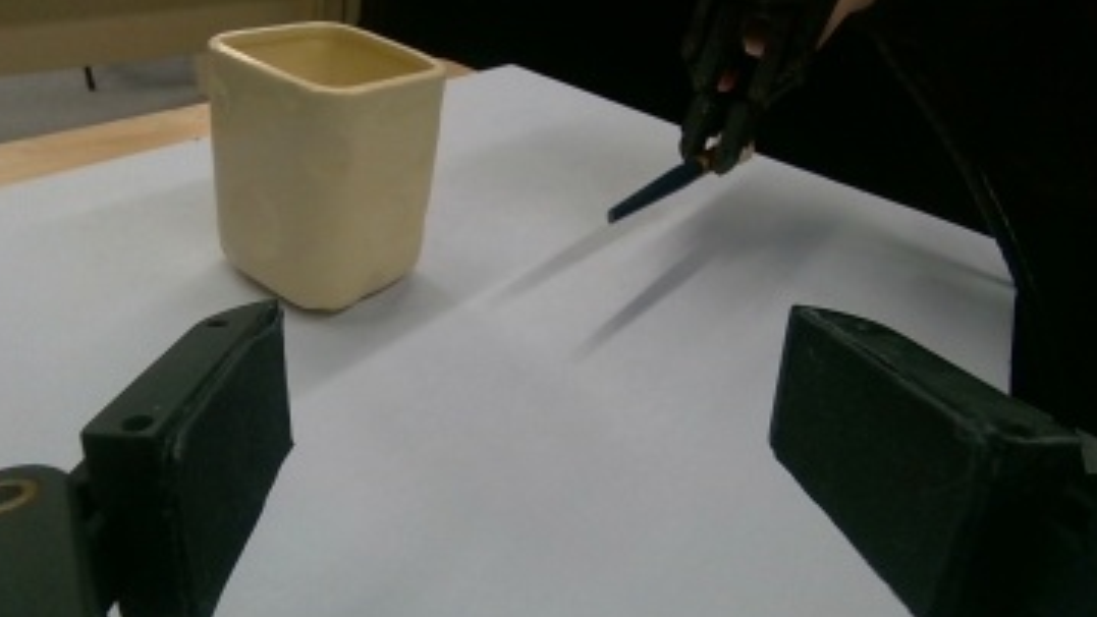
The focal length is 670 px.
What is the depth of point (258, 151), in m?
0.28
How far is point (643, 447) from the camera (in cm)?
28.8
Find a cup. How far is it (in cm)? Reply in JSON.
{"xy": [322, 93], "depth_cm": 25.3}
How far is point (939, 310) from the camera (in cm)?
43.0
